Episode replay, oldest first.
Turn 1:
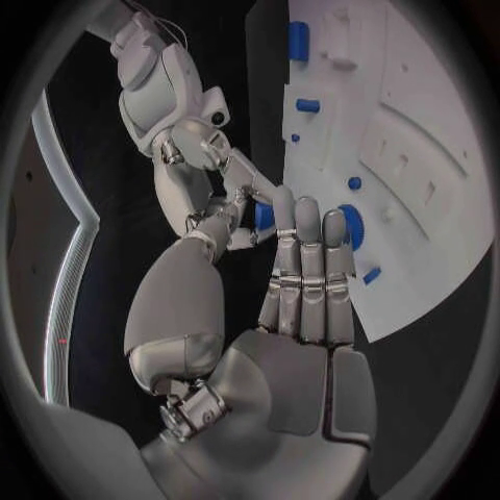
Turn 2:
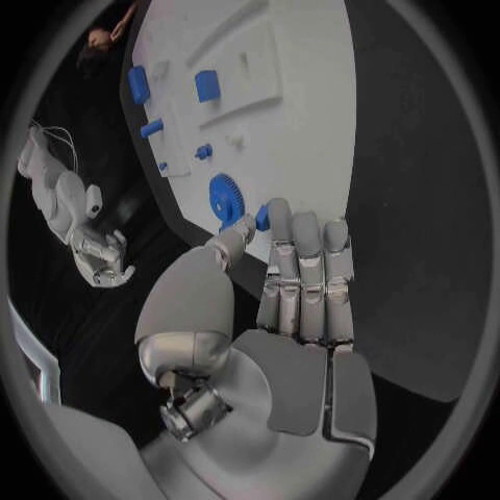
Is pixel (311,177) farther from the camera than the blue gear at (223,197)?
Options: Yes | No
No
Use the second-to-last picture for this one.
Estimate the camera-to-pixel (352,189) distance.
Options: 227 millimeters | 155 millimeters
155 millimeters
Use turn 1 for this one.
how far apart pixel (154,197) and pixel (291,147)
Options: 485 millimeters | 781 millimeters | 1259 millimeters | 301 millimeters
1259 millimeters
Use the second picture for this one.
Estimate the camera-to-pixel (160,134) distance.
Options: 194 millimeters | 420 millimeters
194 millimeters
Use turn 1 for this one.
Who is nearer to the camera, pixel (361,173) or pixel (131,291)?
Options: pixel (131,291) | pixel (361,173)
pixel (361,173)
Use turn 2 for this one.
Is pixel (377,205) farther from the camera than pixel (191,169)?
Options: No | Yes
No
